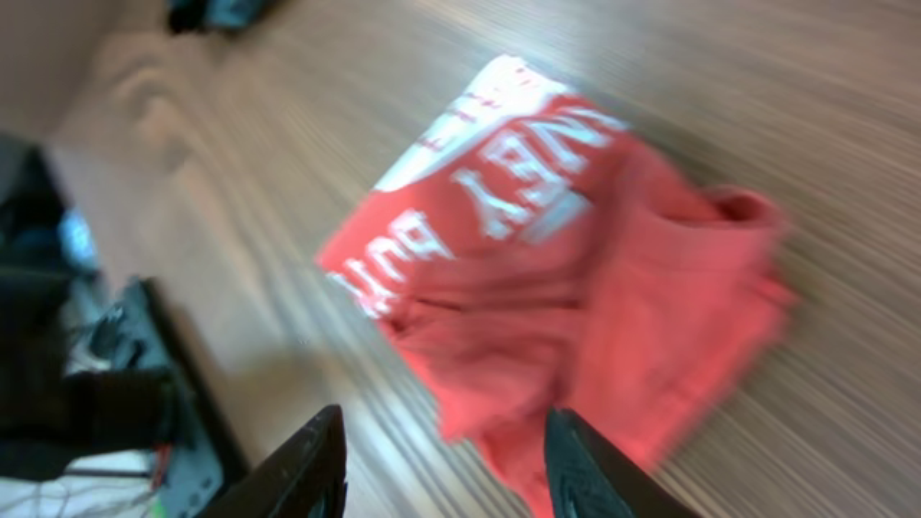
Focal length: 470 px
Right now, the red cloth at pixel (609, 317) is 5.6 inches from the gripper tips.
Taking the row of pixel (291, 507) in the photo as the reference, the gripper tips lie above it.
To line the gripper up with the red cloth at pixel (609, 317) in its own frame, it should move 2.8 inches right and 1.8 inches down.
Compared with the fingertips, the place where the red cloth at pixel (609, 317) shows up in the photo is higher.
